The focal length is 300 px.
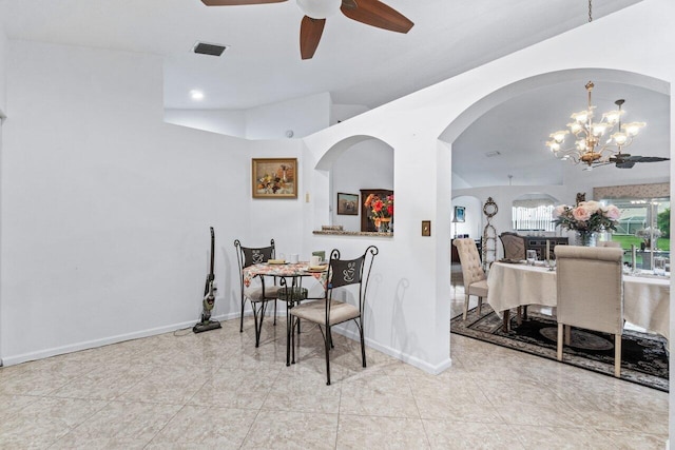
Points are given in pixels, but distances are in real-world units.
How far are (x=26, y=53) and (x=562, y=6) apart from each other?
15.6ft

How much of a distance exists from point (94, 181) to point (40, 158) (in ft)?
1.32

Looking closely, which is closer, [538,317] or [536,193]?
[538,317]

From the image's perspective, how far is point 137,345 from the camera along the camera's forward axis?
9.46ft

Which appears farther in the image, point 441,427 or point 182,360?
point 182,360

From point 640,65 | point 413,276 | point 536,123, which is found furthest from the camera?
point 536,123

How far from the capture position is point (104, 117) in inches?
114

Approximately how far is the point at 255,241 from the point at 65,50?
255 centimetres

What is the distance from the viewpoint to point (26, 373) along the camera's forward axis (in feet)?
7.70

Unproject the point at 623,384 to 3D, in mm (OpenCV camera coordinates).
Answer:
(2072, 1152, 2188)

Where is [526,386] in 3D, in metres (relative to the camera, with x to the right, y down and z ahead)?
(1.35, 1.15, 2.16)

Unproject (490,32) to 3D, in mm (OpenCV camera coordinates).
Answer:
(1568, -1973, 3090)

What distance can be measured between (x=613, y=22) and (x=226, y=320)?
405 centimetres

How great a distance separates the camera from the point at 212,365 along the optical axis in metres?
2.47

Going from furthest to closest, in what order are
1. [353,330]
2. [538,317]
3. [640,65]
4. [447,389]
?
[538,317] → [353,330] → [447,389] → [640,65]

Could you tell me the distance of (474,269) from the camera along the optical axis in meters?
3.65

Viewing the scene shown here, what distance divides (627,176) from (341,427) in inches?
304

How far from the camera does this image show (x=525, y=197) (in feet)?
29.6

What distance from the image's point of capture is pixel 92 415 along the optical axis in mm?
1833

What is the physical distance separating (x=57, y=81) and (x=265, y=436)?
3398 millimetres

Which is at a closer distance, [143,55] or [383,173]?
[143,55]

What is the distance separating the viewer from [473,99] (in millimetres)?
2102

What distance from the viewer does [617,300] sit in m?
2.28
